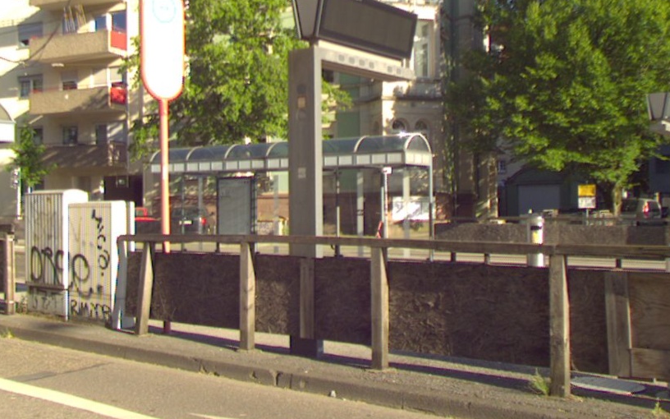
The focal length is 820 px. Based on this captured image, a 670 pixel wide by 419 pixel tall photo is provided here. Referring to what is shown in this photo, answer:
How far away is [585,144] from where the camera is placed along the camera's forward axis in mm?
32988

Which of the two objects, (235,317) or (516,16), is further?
(516,16)

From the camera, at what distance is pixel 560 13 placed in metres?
31.0

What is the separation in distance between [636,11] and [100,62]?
25.4 m

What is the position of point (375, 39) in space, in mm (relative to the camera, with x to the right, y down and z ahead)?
(371, -1571, 7853)

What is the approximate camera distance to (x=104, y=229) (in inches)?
339

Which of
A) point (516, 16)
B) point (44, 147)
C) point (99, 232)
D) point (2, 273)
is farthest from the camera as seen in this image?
point (44, 147)

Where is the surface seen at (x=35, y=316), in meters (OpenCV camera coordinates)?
(-3.51, 1.23, 9.32)

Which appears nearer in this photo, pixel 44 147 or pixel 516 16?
pixel 516 16

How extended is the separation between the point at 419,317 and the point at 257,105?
24.9m

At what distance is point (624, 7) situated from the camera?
96.7 feet

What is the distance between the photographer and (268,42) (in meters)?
33.9

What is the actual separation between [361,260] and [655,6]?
25472 mm

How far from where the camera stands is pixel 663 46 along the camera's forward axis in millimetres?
29068

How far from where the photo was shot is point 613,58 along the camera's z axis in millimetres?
29545

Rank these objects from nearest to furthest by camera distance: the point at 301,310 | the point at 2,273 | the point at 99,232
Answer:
the point at 301,310, the point at 99,232, the point at 2,273

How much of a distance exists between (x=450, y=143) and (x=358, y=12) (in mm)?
33778

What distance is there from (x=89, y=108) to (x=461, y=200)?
18799mm

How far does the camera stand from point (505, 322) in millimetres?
5983

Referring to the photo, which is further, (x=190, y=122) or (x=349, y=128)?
(x=190, y=122)

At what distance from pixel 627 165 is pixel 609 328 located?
28383mm

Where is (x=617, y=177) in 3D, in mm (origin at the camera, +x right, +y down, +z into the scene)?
(11422, -1273, 34948)

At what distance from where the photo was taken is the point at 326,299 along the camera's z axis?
695cm
